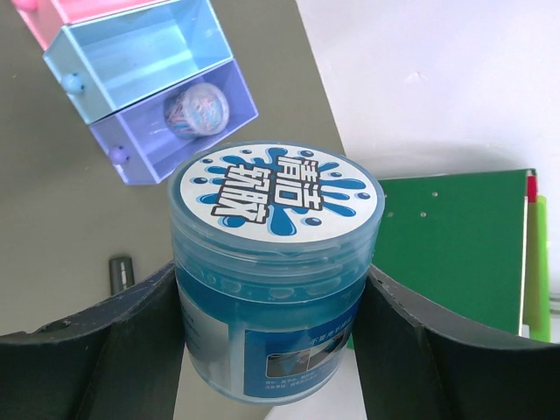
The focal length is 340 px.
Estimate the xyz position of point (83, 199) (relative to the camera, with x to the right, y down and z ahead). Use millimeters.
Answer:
(-207, -15, 359)

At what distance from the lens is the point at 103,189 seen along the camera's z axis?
0.373 m

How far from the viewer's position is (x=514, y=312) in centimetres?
41.0

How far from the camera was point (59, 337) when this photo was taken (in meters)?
0.061

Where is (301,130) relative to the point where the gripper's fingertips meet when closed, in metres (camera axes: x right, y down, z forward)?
(0.042, -0.165, 0.455)

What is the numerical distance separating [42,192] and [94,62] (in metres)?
0.149

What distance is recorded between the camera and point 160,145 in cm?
41.6

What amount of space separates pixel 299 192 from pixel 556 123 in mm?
533

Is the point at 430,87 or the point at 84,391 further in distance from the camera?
the point at 430,87

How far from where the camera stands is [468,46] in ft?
1.569

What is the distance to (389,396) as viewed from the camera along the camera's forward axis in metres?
0.090

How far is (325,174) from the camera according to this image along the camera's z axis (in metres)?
0.110

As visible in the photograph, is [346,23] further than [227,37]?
Yes

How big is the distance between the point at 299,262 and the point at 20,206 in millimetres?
346

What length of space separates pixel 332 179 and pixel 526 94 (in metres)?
0.507

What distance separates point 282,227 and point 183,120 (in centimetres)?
34.9

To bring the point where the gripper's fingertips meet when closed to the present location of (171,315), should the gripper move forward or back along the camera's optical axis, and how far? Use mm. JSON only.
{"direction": "back", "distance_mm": 43}

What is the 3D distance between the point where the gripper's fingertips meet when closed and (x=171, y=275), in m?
0.049

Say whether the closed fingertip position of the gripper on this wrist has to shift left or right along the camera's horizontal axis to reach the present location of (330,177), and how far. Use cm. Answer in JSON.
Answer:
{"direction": "right", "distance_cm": 2.0}

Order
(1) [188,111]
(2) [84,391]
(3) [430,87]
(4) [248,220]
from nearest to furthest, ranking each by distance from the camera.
(2) [84,391] < (4) [248,220] < (1) [188,111] < (3) [430,87]

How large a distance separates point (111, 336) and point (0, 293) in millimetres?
333

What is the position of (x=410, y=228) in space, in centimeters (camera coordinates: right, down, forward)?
(20.2, 2.4, 52.8)

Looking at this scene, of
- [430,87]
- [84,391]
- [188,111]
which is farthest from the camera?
[430,87]

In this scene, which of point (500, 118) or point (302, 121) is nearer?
point (500, 118)

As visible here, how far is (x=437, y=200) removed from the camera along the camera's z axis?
509 millimetres

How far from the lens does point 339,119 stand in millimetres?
667

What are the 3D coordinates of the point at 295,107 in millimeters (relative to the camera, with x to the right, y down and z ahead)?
(27, -183, 592)
